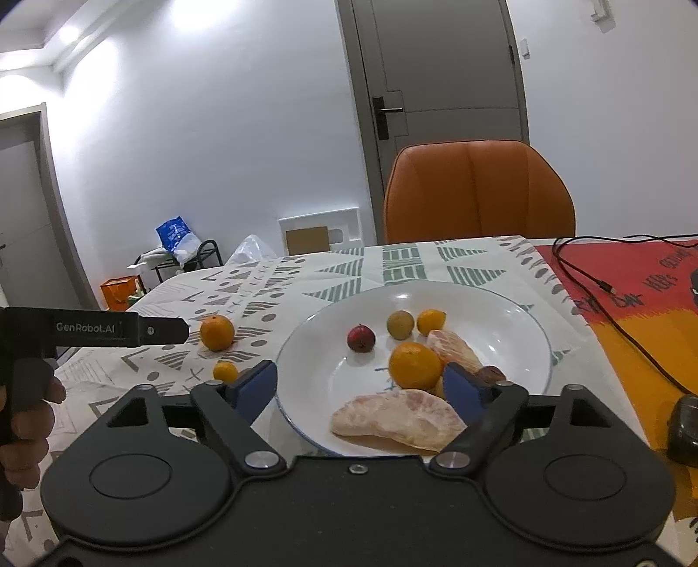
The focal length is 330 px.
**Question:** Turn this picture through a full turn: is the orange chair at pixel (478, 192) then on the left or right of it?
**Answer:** Right

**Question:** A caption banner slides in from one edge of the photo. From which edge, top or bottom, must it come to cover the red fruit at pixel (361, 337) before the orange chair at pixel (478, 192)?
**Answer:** Bottom

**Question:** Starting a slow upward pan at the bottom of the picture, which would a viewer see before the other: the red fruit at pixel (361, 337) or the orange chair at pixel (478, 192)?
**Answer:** The red fruit

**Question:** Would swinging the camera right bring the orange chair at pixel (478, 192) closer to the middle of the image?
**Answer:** Yes

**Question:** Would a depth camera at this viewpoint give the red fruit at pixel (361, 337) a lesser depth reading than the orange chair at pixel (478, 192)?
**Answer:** Yes

